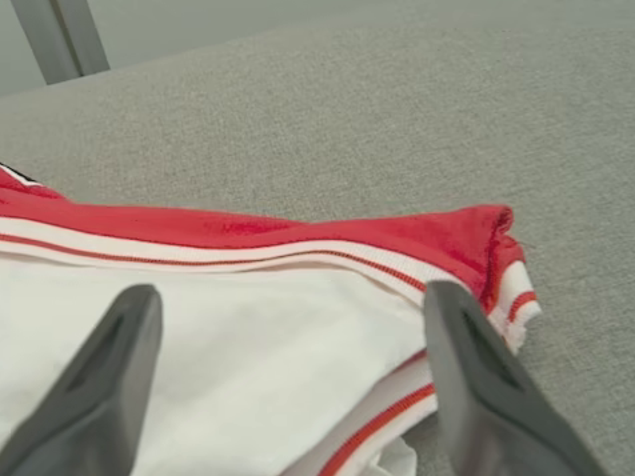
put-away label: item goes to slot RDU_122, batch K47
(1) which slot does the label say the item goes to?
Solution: RDU_122
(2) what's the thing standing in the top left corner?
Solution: a grey metal post or leg
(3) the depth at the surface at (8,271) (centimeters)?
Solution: 18.6 cm
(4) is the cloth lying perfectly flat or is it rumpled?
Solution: rumpled and partly folded
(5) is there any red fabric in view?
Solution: yes, there is
